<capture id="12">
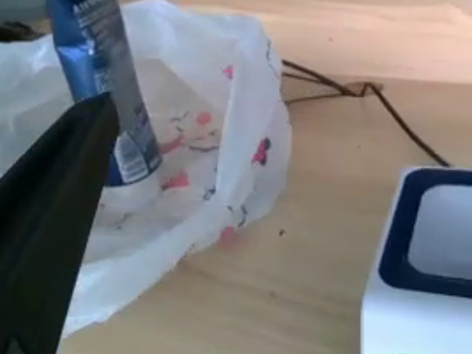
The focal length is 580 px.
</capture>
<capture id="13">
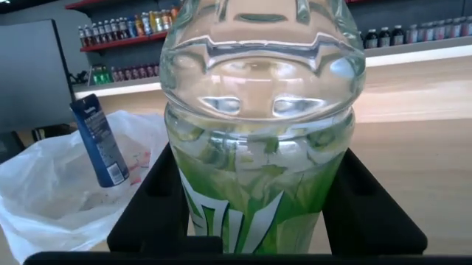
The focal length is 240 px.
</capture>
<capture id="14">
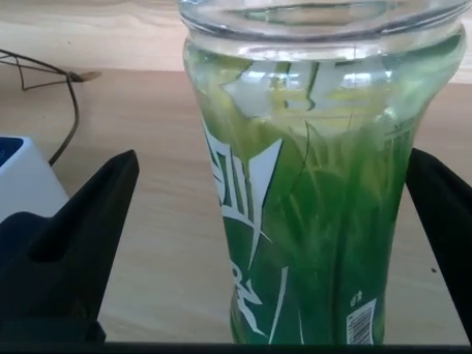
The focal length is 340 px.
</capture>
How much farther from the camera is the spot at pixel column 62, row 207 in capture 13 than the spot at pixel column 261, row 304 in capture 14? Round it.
0.31 m
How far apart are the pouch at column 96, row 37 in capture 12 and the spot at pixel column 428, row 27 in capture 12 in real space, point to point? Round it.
about 0.35 m
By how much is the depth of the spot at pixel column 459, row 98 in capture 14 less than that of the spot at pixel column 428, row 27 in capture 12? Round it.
0.21 m
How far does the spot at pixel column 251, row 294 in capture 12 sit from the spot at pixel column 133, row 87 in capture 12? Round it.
about 0.20 m
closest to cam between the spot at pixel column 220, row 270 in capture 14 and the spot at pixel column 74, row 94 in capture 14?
the spot at pixel column 220, row 270 in capture 14
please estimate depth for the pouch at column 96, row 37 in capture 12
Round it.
about 0.41 m
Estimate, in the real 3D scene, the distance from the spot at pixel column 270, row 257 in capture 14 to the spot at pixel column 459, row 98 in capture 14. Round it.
about 0.38 m
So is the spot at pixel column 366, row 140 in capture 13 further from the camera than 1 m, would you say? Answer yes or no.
no
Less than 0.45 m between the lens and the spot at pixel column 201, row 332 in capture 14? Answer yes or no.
yes
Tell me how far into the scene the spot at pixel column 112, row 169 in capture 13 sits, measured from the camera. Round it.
about 0.46 m
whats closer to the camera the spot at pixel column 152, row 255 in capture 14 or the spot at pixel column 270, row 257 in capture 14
the spot at pixel column 270, row 257 in capture 14
